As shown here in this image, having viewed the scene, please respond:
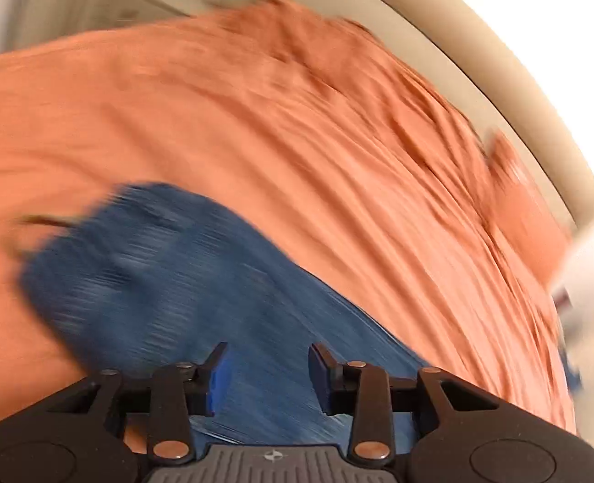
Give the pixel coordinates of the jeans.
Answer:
(161, 284)

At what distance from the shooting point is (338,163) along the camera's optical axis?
1.844 ft

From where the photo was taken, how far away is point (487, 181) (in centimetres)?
103.0

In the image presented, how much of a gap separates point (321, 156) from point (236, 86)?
0.174 metres

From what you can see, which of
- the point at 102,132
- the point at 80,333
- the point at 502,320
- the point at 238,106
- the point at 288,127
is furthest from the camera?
the point at 502,320

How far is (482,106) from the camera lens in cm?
115.0

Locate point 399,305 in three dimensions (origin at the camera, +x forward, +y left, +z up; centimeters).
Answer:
(44.4, -13.9, -8.4)

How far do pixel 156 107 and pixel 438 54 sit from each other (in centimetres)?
113.3

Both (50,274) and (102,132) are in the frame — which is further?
(102,132)

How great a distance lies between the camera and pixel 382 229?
542 millimetres

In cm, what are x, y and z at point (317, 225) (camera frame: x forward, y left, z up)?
(41.2, -2.5, 1.9)

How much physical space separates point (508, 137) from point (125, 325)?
150.9 centimetres

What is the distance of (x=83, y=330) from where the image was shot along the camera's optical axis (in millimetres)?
168

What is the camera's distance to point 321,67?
31.83 inches

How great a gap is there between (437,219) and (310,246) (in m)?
0.492

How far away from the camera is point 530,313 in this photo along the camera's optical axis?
0.888 metres

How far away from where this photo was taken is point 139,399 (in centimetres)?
8.1

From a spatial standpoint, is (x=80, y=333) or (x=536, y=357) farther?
(x=536, y=357)
